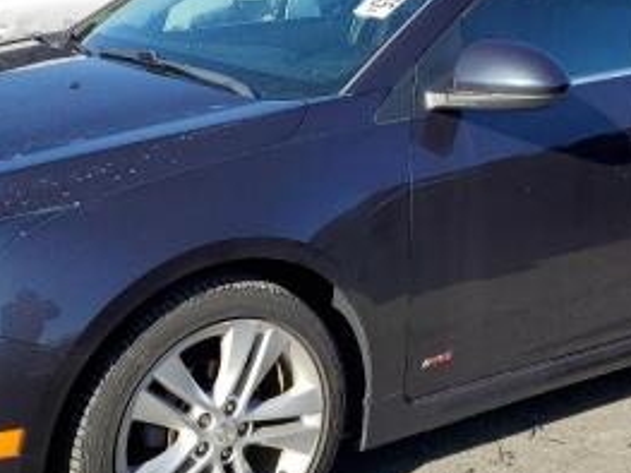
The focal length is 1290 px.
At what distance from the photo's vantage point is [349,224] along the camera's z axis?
10.4ft

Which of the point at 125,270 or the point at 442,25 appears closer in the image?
the point at 125,270

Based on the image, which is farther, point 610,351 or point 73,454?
point 610,351

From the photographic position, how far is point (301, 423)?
10.5 feet

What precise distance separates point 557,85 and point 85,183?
48.2 inches

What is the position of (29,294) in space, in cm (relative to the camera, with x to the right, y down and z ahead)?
(-61, 12, 275)

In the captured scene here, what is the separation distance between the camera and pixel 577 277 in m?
3.66

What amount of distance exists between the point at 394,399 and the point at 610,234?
0.85 m

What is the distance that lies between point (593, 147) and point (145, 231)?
4.61 ft

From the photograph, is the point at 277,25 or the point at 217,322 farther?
the point at 277,25

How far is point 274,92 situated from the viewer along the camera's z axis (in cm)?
333

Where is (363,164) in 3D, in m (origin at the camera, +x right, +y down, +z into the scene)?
(0.12, -0.18, 3.21)

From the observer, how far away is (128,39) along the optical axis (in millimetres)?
4009

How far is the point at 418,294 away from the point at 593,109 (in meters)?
0.80

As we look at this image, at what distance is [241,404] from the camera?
10.1 ft

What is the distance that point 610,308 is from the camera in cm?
379

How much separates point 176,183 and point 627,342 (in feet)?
5.35

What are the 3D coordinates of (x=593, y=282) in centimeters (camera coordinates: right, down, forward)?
(81, 13, 371)

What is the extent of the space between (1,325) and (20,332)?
0.04 m

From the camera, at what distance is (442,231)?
3.34 meters

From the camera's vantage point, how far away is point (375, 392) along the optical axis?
3.33 m
